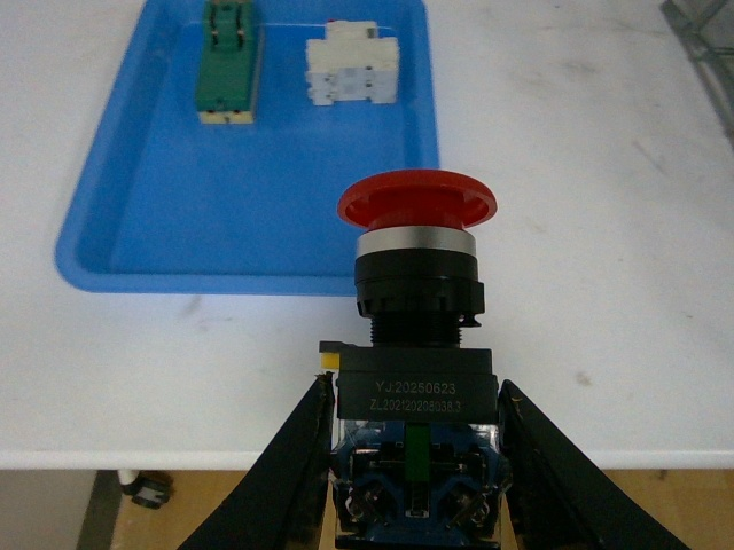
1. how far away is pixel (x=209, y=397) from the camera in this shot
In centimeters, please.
30.0 cm
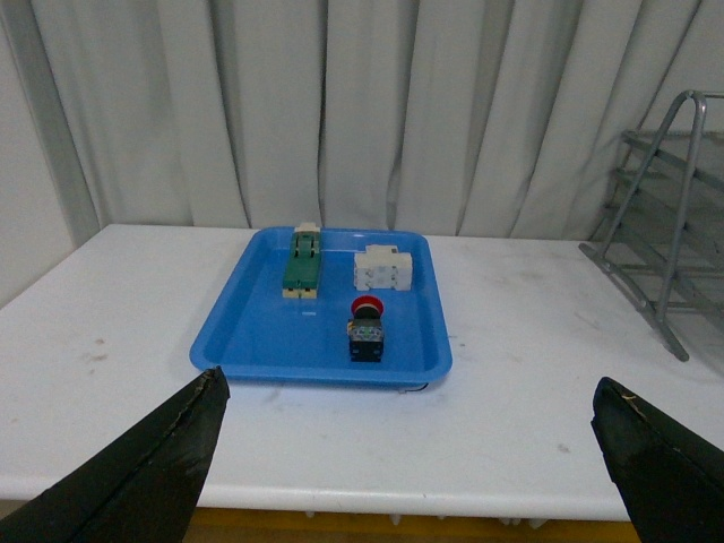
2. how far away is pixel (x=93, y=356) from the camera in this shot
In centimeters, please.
48.9 cm
